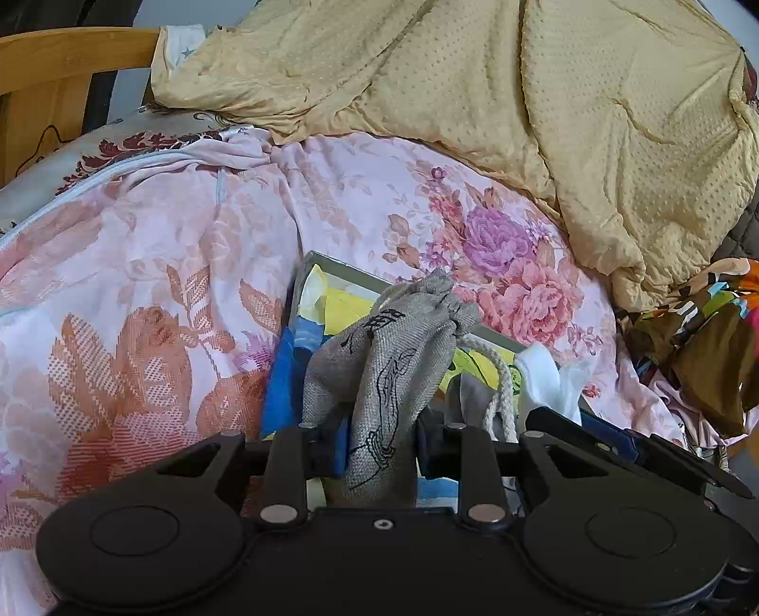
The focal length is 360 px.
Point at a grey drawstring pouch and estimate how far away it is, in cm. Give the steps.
Position in the image: (391, 360)
Edges: (311, 358), (429, 400)
Size in pixels = √((429 - 311)² + (400 - 358)²) = 125 px
True size ≈ 5.2 cm
Distance = focal length · true size / size in pixels = 360 · 5.2 / 125 = 15.0 cm
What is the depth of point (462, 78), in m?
0.527
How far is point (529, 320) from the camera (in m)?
0.496
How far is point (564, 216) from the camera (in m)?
0.541
